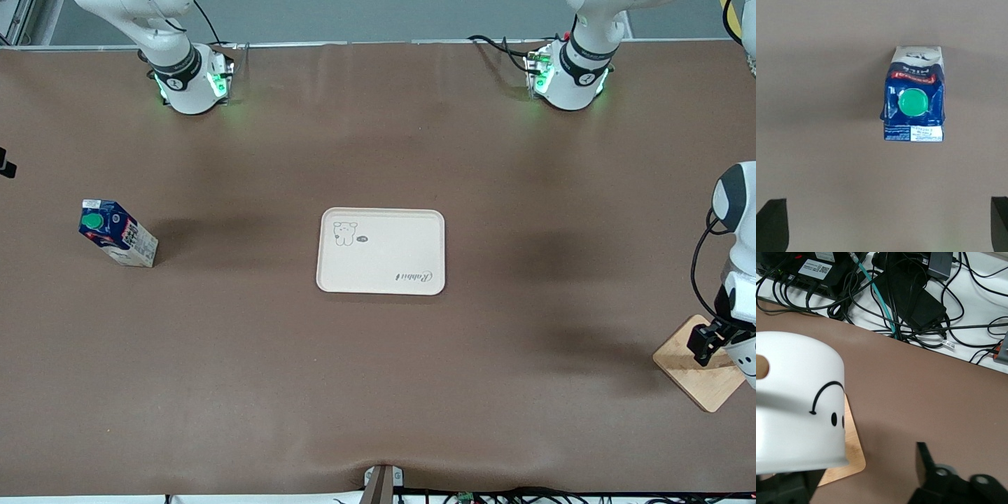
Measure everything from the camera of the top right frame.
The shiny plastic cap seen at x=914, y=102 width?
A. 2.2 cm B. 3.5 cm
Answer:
B
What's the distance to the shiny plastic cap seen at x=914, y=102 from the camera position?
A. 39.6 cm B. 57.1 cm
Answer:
A
